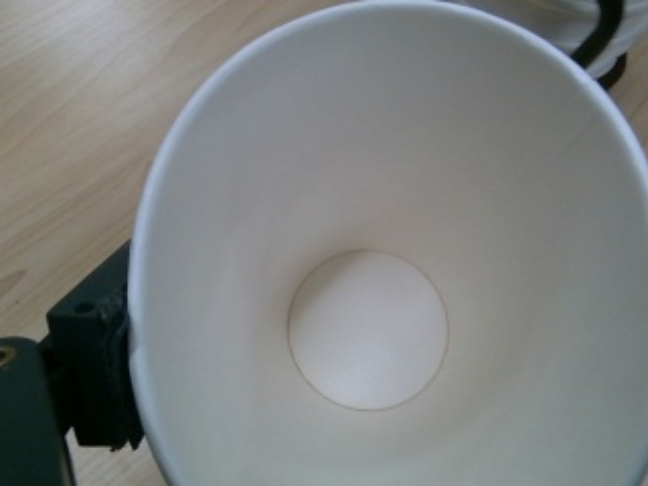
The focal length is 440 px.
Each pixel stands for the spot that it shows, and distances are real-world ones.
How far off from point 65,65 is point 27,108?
33 mm

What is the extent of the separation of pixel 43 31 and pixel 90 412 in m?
0.257

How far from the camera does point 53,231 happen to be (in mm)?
197

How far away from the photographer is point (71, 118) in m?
0.222

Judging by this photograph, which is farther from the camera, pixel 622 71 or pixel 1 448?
pixel 622 71

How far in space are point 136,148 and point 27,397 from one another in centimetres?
18.6

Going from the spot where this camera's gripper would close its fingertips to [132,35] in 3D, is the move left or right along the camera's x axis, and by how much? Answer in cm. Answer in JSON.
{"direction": "left", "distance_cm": 11.8}

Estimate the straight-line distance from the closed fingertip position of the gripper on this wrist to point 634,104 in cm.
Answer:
26.3

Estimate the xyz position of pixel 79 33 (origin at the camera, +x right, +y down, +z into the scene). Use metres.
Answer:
(-0.138, -0.118, 0.245)

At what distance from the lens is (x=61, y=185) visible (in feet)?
0.677

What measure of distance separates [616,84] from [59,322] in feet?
1.091

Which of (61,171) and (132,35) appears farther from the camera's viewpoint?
(132,35)

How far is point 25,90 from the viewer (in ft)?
0.741

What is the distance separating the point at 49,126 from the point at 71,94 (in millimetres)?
22

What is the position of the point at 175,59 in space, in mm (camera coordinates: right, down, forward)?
(-84, -103, 245)

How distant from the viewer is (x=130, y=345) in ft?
0.221

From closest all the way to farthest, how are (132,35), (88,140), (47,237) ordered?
1. (47,237)
2. (88,140)
3. (132,35)

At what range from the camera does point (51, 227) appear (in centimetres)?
19.8

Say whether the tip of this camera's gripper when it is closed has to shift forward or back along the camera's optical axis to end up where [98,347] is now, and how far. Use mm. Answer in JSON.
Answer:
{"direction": "back", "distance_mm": 50}

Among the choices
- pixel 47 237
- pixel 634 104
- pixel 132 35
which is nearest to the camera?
pixel 47 237

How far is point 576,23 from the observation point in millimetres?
224

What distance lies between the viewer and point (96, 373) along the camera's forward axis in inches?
2.56

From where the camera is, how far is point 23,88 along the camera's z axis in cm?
22.6

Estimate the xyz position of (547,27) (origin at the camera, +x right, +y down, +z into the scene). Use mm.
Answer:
(119, -115, 233)

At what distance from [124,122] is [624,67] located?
30.0 centimetres

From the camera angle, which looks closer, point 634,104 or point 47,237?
point 47,237

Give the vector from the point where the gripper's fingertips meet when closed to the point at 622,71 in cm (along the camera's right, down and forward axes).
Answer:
(18.0, -11.5, 16.3)
